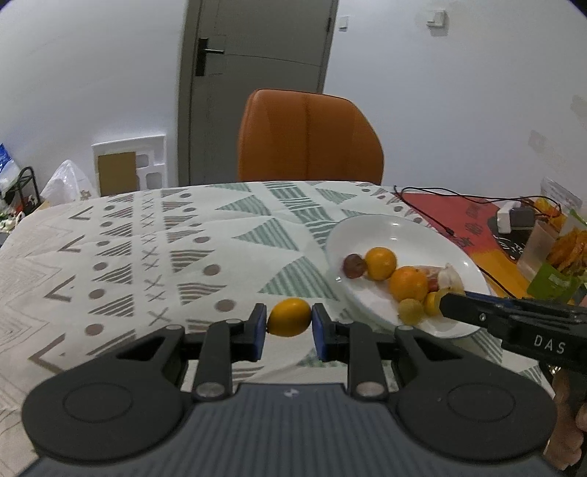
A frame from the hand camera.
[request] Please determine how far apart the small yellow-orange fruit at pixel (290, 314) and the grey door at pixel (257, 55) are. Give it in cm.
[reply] 161.8 cm
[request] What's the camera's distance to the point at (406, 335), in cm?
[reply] 8.8 cm
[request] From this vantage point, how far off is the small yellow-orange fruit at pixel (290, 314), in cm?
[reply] 13.7 cm
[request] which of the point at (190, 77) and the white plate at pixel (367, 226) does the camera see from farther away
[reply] The point at (190, 77)
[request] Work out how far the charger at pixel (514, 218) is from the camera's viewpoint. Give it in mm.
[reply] 470 mm
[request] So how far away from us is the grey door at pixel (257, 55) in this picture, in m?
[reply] 1.285 m
